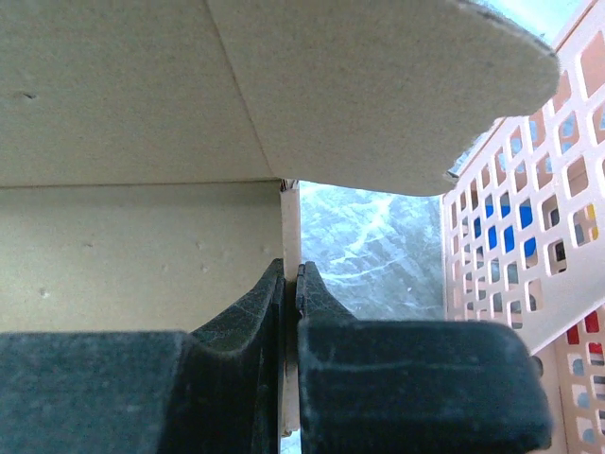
Weighing the point at (111, 433) against the point at (159, 26) for camera distance, the nearer is the point at (111, 433).
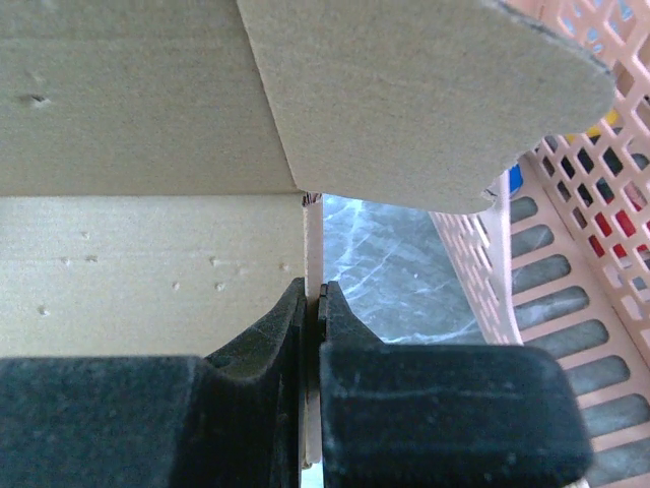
Weighing the point at (43, 35) against the point at (576, 299) for camera distance, the nearer is the point at (43, 35).
